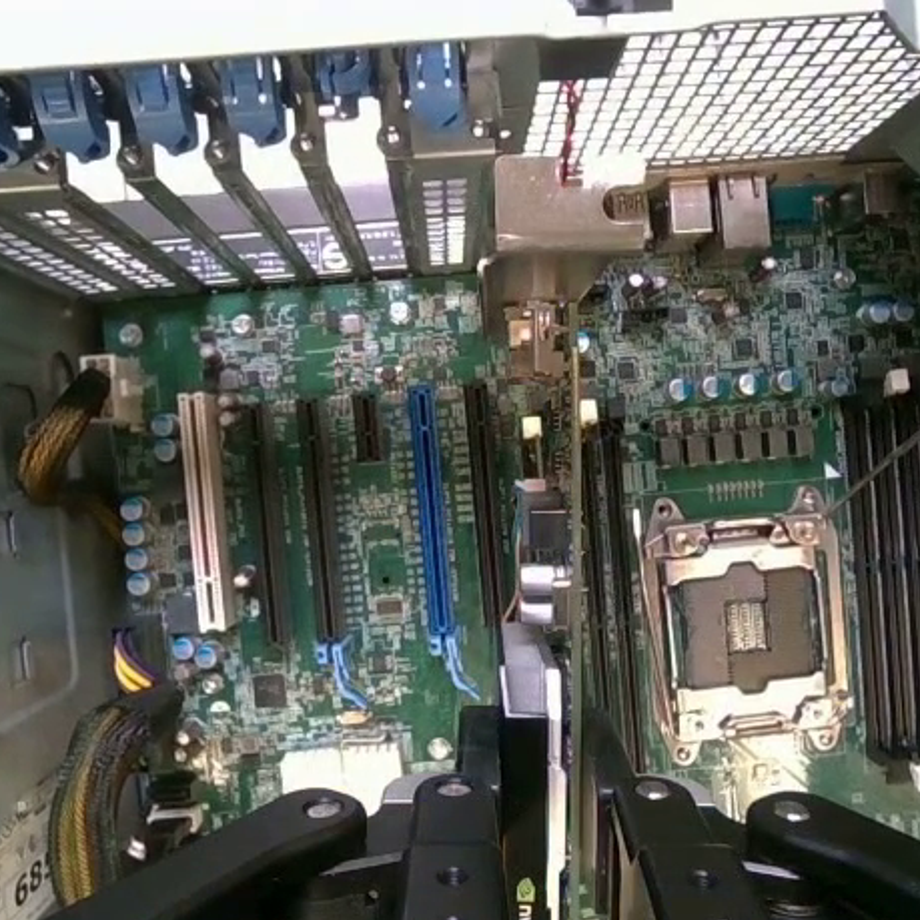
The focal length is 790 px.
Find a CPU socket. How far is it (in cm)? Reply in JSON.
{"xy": [744, 596], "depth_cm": 29.8}
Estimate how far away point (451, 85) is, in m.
0.171
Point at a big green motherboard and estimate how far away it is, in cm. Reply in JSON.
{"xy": [730, 375], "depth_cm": 29.7}
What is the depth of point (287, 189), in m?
0.202
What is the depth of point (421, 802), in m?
0.114
